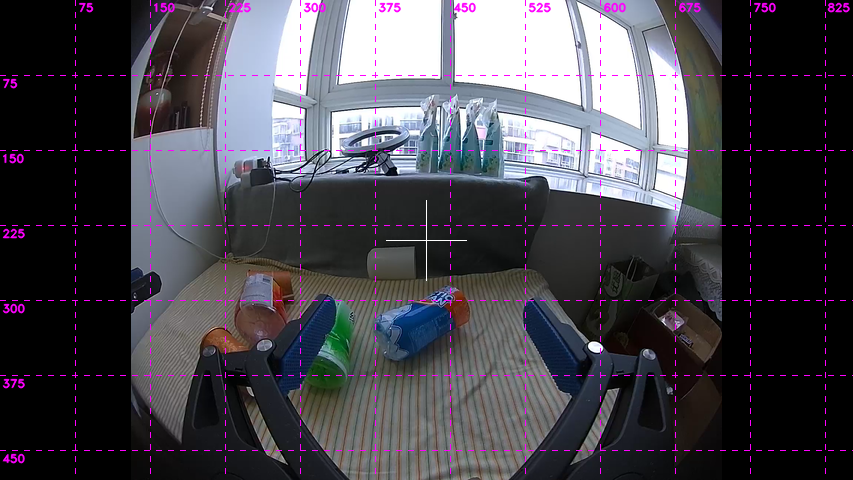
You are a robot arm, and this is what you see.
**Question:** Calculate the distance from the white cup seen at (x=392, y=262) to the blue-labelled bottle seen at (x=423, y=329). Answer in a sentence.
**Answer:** The real-world distance between the white cup seen at (x=392, y=262) and the blue-labelled bottle seen at (x=423, y=329) is approximately 20.8 cm.

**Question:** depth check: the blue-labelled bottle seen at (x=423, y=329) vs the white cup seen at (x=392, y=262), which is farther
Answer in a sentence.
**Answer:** Of the blue-labelled bottle seen at (x=423, y=329) and the white cup seen at (x=392, y=262), the one with the larger depth is the white cup.

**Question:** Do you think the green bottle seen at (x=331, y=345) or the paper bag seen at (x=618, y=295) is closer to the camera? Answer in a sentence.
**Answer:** Between the green bottle seen at (x=331, y=345) and the paper bag seen at (x=618, y=295), the lens is nearest to the green bottle.

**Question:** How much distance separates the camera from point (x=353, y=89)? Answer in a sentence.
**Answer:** By my estimate, point (x=353, y=89) is 102.4 cm from the camera.

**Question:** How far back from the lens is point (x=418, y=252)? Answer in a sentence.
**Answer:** Relative to the camera, point (x=418, y=252) sits at a depth of 49.8 cm.

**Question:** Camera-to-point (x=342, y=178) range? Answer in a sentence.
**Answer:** The distance from the camera to point (x=342, y=178) is 45.8 cm.

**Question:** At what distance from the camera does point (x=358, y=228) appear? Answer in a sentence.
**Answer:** Point (x=358, y=228) sits 47.9 cm from the camera.

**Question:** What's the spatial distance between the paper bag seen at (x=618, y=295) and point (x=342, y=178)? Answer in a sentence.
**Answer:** In the real scene, the paper bag seen at (x=618, y=295) and point (x=342, y=178) are separated by 77.7 cm, point to point.

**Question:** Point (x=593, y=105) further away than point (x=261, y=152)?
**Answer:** yes

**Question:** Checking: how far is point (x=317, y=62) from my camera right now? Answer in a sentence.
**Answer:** Point (x=317, y=62) is at a depth of 91.6 cm.

